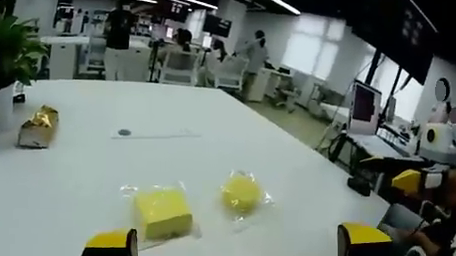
Going sideways from the right border of the picture to the square block at (x=162, y=213), would the path cross the round block at (x=241, y=191)'s horizontal position?
Answer:
yes
Which horizontal direction in the camera image points from the round block at (x=241, y=191) toward the square block at (x=162, y=213): left or right?
Answer:
left
